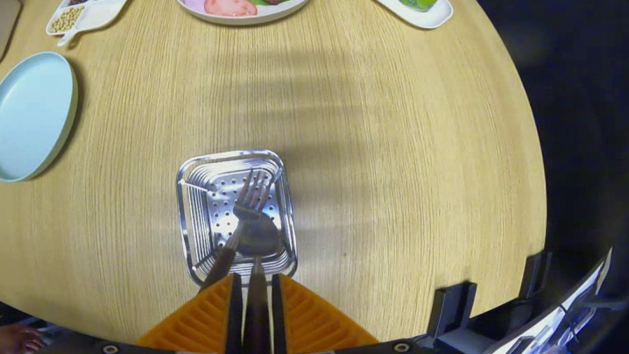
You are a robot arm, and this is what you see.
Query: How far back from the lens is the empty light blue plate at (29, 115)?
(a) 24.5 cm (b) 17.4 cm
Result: a
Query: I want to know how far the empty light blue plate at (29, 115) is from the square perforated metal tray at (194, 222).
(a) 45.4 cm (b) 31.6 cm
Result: b
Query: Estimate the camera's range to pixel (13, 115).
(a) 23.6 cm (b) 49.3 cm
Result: a
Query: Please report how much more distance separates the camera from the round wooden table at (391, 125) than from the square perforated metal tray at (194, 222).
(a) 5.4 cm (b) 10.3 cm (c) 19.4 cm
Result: a
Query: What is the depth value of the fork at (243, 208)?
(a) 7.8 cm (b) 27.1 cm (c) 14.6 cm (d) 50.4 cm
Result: b
